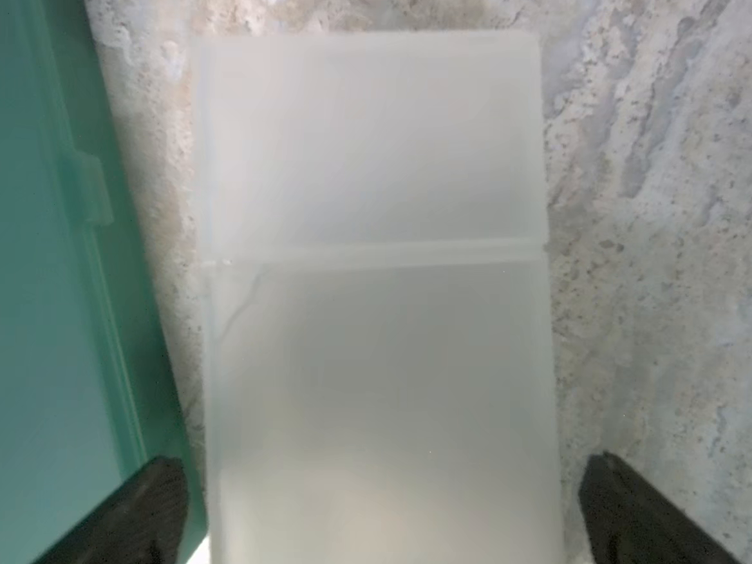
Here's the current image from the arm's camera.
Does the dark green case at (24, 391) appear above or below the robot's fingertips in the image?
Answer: above
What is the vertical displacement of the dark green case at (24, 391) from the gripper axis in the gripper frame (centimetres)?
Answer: up: 0.7 centimetres
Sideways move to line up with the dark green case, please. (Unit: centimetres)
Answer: left: 8.8 centimetres
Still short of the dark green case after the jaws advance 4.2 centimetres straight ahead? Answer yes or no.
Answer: no
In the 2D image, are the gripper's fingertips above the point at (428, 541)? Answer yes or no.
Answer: yes
